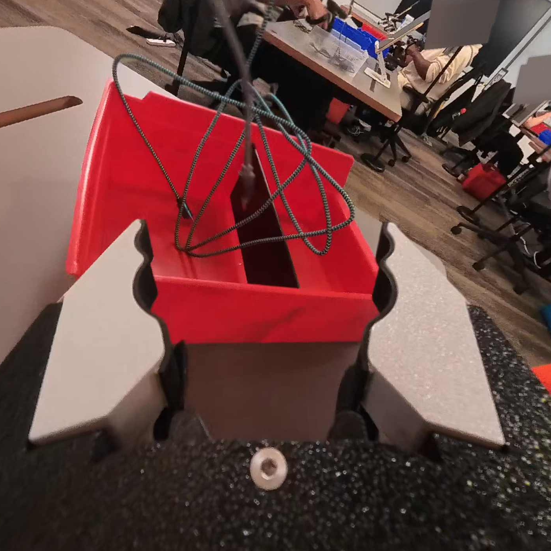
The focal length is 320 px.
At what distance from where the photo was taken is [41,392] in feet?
0.213

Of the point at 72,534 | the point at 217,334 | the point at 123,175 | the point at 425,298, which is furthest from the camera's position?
the point at 123,175

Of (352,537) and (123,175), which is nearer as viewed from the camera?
(352,537)

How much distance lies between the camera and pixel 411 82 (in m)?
2.479

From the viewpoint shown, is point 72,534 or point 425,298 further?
point 425,298

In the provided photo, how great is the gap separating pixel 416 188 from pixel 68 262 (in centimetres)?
319.8

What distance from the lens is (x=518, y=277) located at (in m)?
2.650

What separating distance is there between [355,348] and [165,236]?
0.227m

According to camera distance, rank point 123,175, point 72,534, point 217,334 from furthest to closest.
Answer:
point 123,175 → point 217,334 → point 72,534

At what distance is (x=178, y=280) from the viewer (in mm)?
165

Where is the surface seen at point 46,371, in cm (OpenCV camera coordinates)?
(-4.9, 2.0, 6.9)

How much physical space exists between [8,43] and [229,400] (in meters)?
0.538

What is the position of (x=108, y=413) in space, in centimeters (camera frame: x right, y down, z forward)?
(-3.2, 2.6, 6.2)

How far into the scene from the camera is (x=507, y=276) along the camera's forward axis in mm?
2556

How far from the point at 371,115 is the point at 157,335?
5.895 feet

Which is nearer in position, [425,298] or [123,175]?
[425,298]

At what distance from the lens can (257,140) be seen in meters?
0.330

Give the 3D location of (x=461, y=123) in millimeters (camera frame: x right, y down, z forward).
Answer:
(2231, -1859, 3731)

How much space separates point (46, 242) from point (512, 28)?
5989mm

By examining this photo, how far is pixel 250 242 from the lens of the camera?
304 millimetres

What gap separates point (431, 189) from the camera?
306.5cm

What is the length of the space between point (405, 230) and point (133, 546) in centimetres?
241.7

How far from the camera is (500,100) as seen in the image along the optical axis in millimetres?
3432
